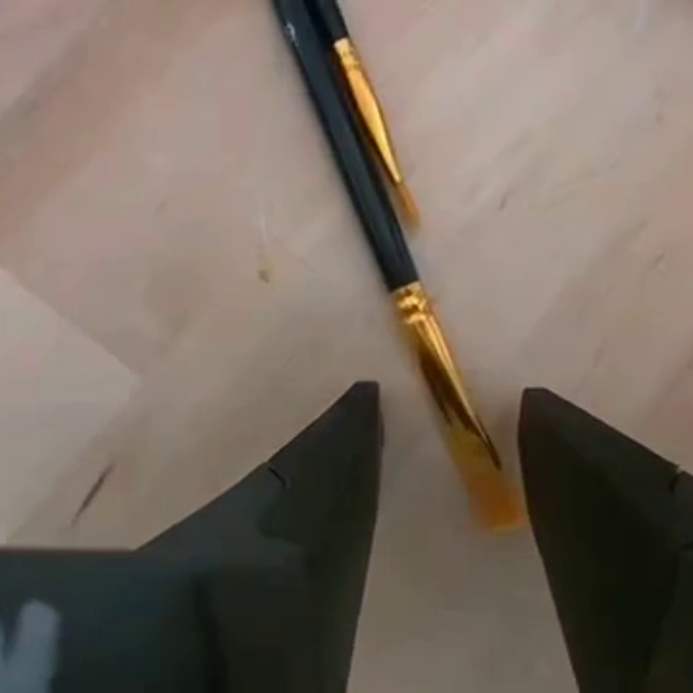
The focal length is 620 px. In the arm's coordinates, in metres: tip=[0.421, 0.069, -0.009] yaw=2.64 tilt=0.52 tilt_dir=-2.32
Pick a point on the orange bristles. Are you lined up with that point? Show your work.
Orange bristles: pixel (462, 434)
Spot straight below the gripper: (461, 455)
Gap right in the image ≈ 0.000 m
Gap up in the image ≈ 0.004 m
Image right, in the arm's axes = (cos(yaw), sin(yaw)) = (cos(2.64), sin(2.64)) = (-0.877, 0.481)
Image up, in the arm's axes = (-sin(yaw), cos(yaw)) = (-0.481, -0.877)
Move = gap right · image right + gap up · image up = 0.000 · (-0.877, 0.481) + 0.004 · (-0.481, -0.877) = (-0.002, -0.004) m
Target = tip + move = (0.421, 0.069) + (-0.002, -0.004) = (0.419, 0.065) m
Distance to move = √((-0.002)² + (-0.004)²) = 0.004 m
Lined up (within 0.02 m)? 0.004 < 0.02, so yes
